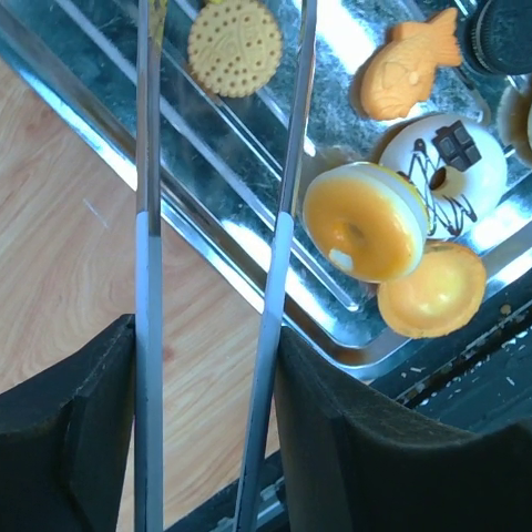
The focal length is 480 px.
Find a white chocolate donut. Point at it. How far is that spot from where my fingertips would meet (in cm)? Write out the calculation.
Where the fingertips would meet: pixel (206, 330), depth ≈ 14.9 cm
White chocolate donut: pixel (463, 198), depth ≈ 25.5 cm
Ahead = object depth − fingertip depth = 25.5 − 14.9 = 10.6 cm
Right of the fingertips ≈ 13.7 cm
Down from the fingertips ≈ -5.7 cm
Total distance = √(ahead² + right² + down²) = √(10.6² + 13.7² + (-5.7)²) = 18.2 cm
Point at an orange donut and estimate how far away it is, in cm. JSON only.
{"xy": [365, 221], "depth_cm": 23.9}
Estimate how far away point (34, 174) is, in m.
0.279
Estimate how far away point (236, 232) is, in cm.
29.0
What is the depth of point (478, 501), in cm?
4.0
